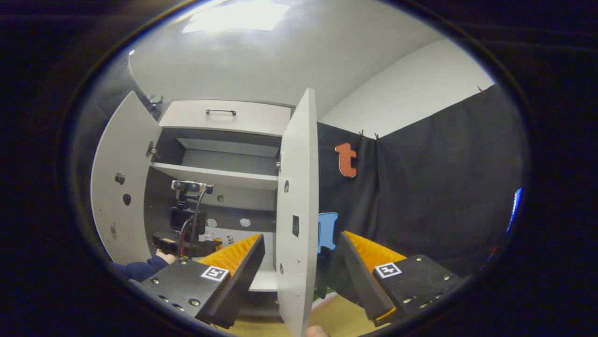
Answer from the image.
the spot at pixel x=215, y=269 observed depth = 6.3 centimeters
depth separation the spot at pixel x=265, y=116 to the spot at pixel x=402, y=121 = 65.9 centimeters
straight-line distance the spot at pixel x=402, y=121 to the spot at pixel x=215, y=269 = 164.7 centimeters
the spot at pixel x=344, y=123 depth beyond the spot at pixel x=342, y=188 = 123.0 centimeters
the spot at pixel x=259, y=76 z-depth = 182.5 centimeters
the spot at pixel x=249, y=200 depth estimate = 69.0 centimeters
